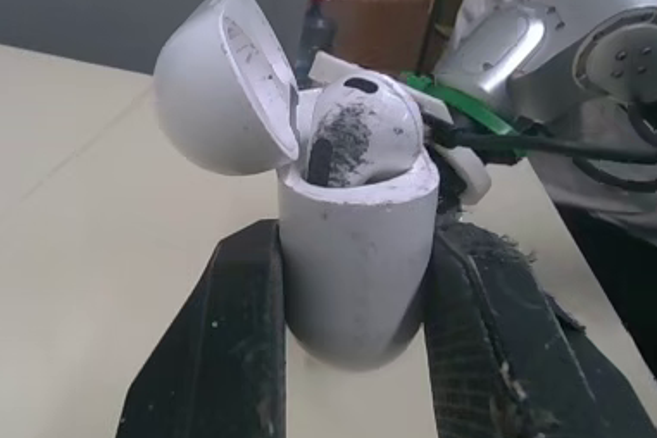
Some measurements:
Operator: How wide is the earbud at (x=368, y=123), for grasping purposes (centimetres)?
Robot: roughly 1.3 cm
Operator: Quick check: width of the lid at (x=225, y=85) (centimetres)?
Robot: roughly 1.8 cm
